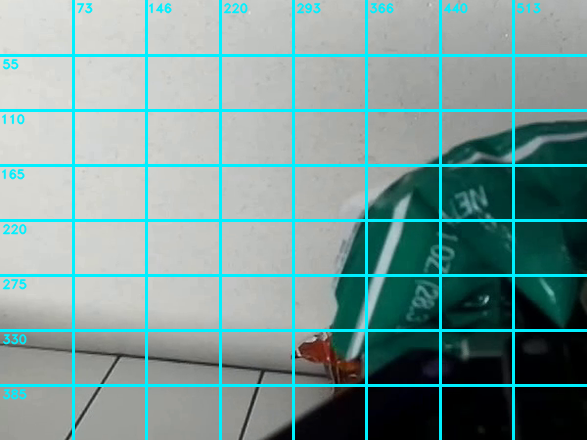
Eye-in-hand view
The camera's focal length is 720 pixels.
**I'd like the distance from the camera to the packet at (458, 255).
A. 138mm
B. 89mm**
A. 138mm

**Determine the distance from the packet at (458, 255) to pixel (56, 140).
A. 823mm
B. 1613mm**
A. 823mm

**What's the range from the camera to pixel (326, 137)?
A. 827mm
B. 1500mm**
A. 827mm

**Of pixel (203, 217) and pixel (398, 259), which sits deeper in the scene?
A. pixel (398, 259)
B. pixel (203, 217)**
B. pixel (203, 217)

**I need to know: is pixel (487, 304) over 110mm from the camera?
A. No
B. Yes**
B. Yes

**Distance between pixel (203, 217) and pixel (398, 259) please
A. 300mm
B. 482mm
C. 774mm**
C. 774mm

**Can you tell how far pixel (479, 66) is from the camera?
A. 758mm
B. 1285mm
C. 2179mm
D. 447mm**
A. 758mm

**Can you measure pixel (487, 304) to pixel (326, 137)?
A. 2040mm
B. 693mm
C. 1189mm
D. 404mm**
B. 693mm

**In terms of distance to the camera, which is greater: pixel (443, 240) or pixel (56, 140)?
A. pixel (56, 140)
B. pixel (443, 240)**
A. pixel (56, 140)

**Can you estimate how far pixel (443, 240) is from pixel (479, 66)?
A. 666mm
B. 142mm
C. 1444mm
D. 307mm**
A. 666mm

